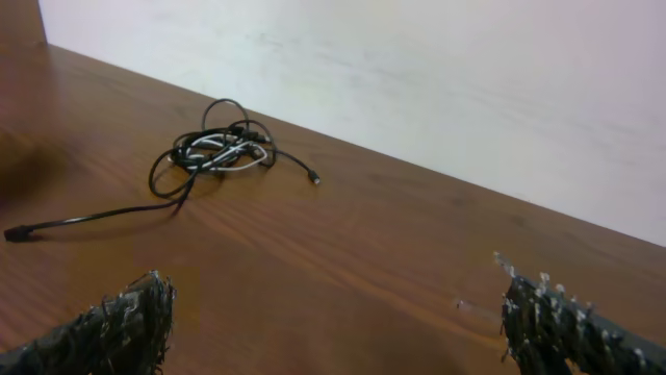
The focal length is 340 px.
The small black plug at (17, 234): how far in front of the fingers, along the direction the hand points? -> 189 millimeters forward.
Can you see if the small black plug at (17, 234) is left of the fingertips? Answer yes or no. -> yes
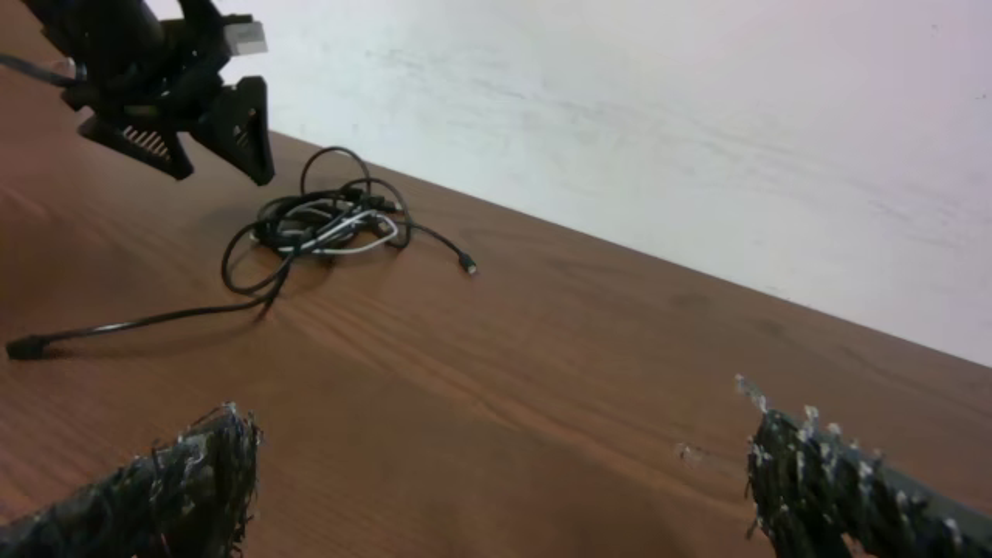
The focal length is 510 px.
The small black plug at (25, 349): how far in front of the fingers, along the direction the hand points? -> 188 millimeters forward.
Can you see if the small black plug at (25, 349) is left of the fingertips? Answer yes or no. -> yes
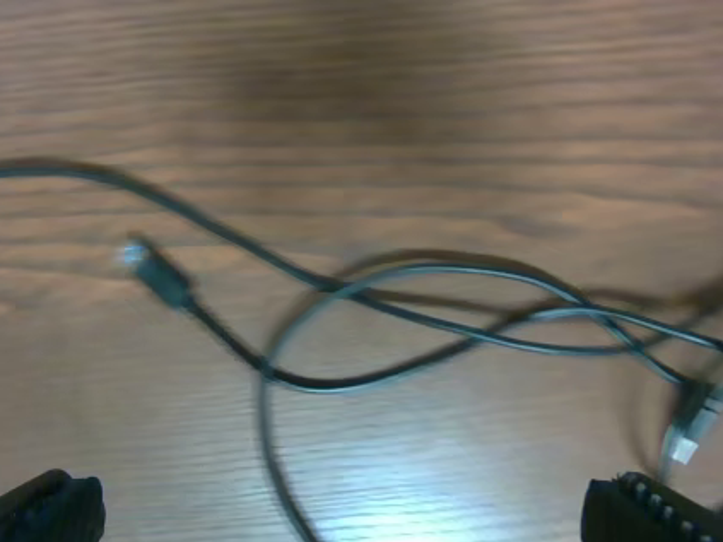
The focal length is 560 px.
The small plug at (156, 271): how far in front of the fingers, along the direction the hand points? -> 176 millimeters forward.
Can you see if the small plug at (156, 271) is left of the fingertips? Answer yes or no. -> yes
